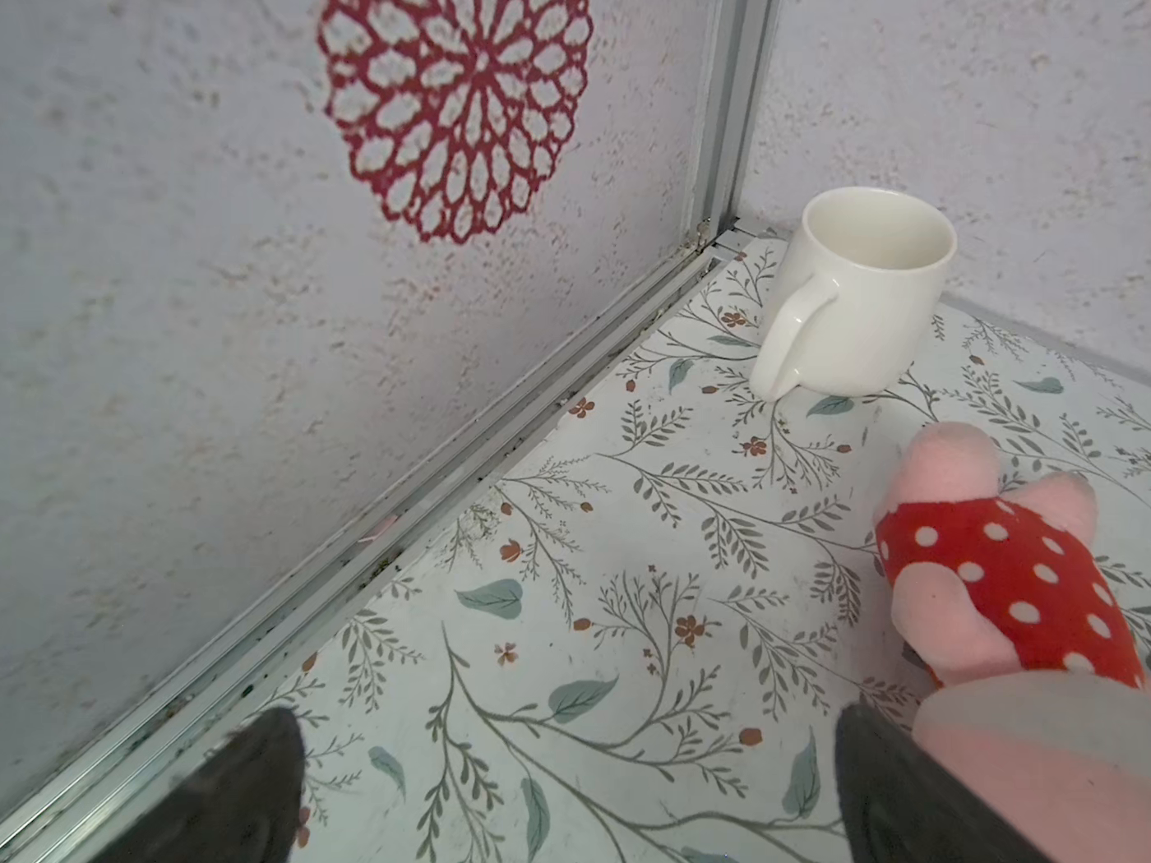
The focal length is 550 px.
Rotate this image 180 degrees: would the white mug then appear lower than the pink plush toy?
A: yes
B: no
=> A
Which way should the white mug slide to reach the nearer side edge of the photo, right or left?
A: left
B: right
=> B
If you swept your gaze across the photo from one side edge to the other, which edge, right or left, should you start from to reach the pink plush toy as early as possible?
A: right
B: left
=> A
